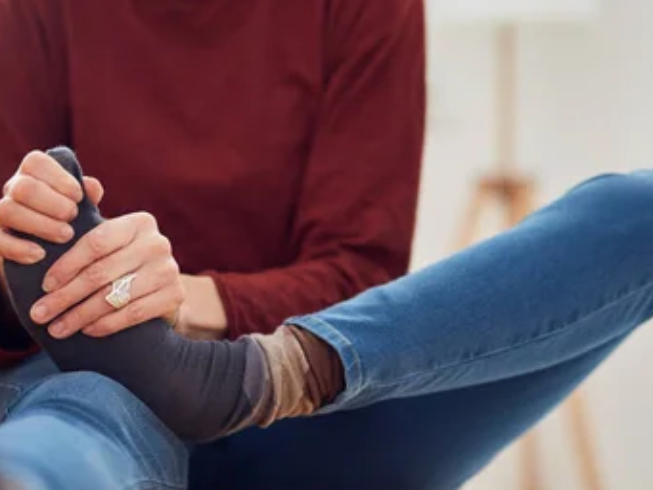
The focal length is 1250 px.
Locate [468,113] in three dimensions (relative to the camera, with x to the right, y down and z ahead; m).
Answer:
(0.32, -0.30, 2.84)

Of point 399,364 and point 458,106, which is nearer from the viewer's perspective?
point 399,364

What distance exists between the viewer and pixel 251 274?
1.18 meters

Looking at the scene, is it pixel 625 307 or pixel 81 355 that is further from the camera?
pixel 625 307

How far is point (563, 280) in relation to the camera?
1.04 meters

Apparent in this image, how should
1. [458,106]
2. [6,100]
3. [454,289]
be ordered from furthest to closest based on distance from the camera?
[458,106], [6,100], [454,289]

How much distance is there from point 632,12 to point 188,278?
177 centimetres

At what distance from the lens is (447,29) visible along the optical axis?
2.84 m

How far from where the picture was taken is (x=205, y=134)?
4.28 feet

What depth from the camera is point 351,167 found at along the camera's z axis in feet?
4.18

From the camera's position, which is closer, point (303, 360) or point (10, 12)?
point (303, 360)

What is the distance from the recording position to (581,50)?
2.71m

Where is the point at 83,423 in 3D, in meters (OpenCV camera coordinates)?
(-0.16, 0.12, 0.80)

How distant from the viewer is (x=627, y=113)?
265cm

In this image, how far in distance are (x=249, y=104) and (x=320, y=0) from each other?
14 cm

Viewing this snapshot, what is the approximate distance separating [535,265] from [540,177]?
1758mm

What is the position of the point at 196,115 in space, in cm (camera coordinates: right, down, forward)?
(-14, -14, 131)

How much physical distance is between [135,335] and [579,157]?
195 cm

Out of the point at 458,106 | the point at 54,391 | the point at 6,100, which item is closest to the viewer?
the point at 54,391

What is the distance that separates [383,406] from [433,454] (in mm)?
69

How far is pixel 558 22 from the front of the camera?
270 cm

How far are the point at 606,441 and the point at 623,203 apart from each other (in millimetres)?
1722

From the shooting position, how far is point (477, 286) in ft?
3.35
